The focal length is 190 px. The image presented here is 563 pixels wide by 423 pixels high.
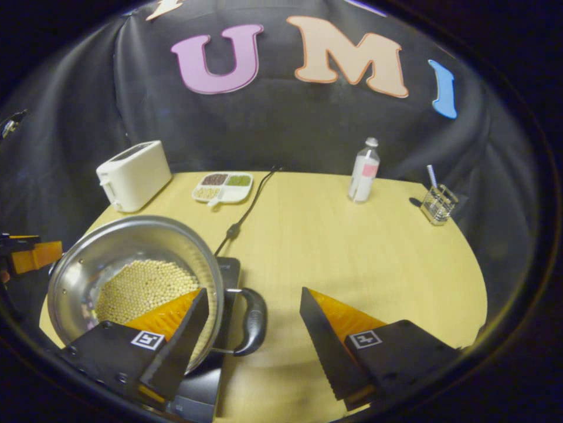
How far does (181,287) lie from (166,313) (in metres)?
0.15

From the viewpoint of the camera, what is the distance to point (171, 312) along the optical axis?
9.0 cm

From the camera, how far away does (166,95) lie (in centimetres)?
41.6

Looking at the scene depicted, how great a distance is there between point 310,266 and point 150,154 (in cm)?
51.6

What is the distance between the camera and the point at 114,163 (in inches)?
12.17

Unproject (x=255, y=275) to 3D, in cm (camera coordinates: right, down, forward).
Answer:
(-4.2, 12.4, 30.4)

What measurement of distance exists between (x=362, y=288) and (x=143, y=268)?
363 mm

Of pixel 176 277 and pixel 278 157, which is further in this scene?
pixel 278 157

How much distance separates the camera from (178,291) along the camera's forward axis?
20.6cm

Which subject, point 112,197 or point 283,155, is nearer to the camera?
point 112,197

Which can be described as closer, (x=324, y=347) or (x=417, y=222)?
(x=324, y=347)

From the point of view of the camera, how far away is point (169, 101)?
43.4cm

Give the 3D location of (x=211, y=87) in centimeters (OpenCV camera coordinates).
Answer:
(-19.0, -42.3, 42.0)

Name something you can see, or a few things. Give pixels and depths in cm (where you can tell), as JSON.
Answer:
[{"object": "steel pot", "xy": [114, 258], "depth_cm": 19.5}, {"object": "black induction cooktop", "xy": [228, 274], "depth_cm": 24.7}, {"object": "white toaster", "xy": [134, 175], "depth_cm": 35.9}, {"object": "small bottle", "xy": [363, 170], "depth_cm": 43.3}, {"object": "wire holder", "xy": [436, 202]}, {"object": "black power cord", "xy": [246, 211]}]

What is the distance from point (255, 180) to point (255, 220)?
0.662ft

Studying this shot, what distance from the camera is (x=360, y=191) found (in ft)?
1.54

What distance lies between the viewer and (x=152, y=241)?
0.22 meters

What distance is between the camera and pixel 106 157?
0.49m
